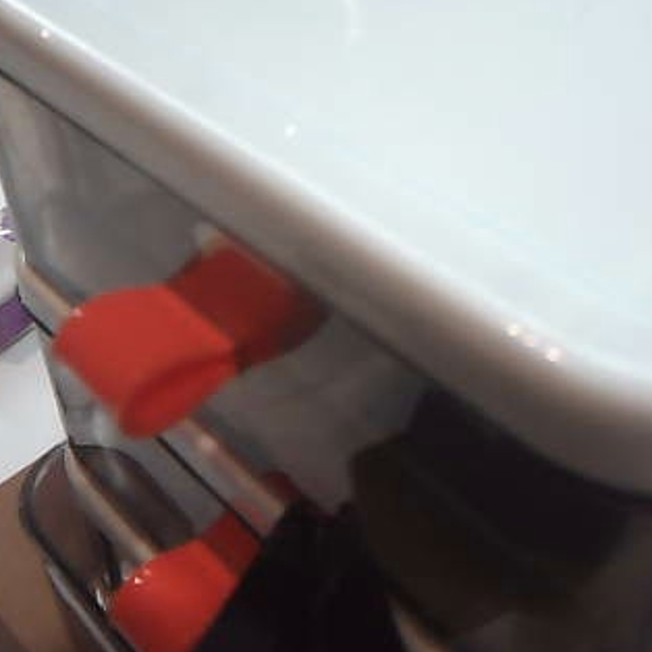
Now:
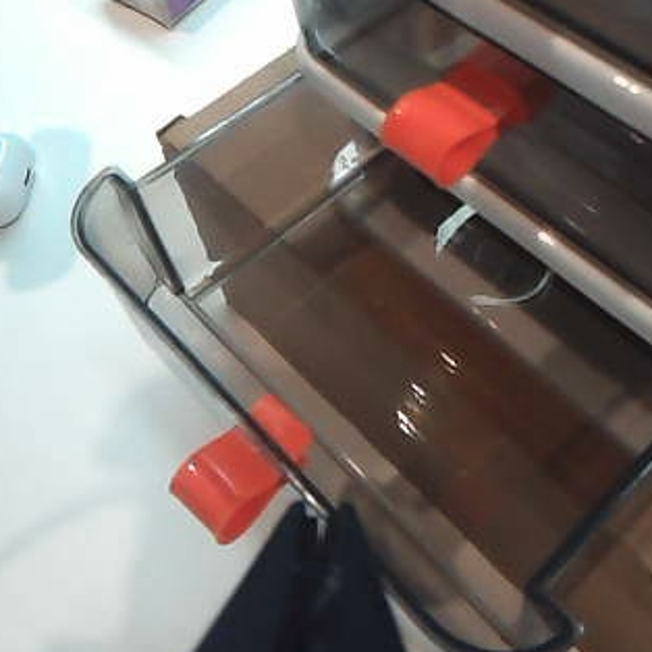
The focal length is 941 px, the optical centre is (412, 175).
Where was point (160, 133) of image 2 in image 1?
out of view
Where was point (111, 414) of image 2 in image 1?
out of view
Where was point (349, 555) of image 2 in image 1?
on the gripper
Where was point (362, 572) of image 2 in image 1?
on the gripper
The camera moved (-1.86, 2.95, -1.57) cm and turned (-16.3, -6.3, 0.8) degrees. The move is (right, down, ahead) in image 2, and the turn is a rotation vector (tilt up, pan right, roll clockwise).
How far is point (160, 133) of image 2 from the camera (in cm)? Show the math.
Same point in image 1: out of view, so can't triangulate
Depth by eye ≈ 27.4 cm
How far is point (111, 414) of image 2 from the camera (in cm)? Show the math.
Same point in image 1: out of view, so can't triangulate
Depth by eye ≈ 31.5 cm
